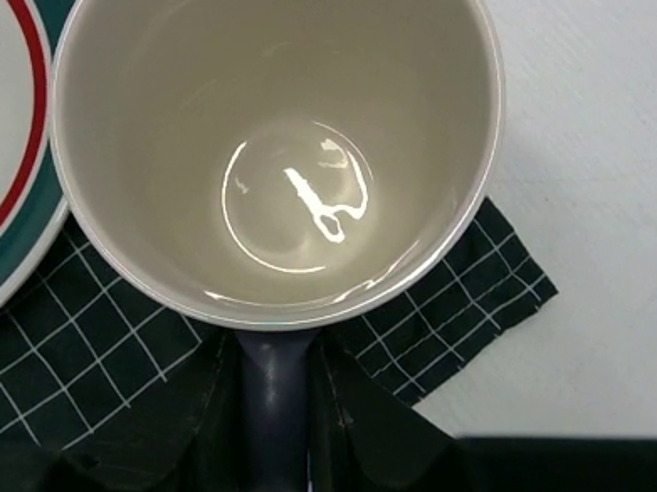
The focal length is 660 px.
[INFO] depth order the spot at pixel 625,400 vs the spot at pixel 367,244 - farther: The spot at pixel 625,400
[INFO] the spot at pixel 26,459 camera depth: 3.3cm
[INFO] camera depth of the spot at pixel 7,81: 22.5cm
[INFO] the spot at pixel 378,242 or the spot at pixel 536,89 farther away: The spot at pixel 536,89
[INFO] the spot at pixel 336,37 camera range: 14.4cm
